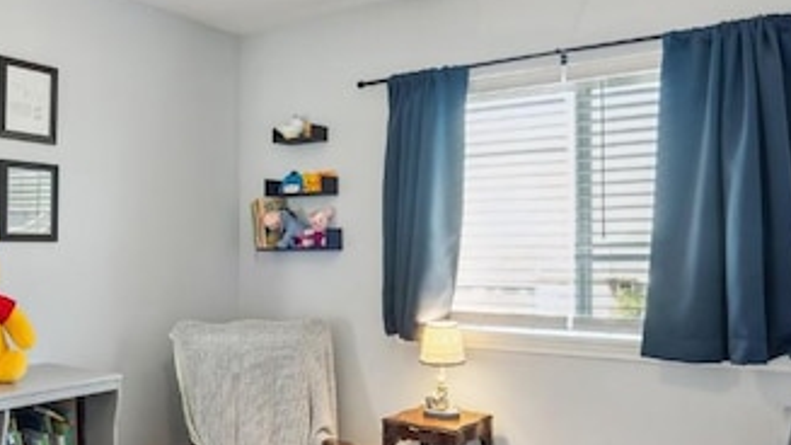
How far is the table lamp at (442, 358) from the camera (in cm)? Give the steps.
Endpoints: (443, 318), (443, 418)
Actual span: about 40.1 cm
Span in pixels = 418 - 318 = 100 px
Focal length: about 760 px
Distance = focal length * actual span / span in pixels = 760 * 40.1 / 100 = 304.8 cm
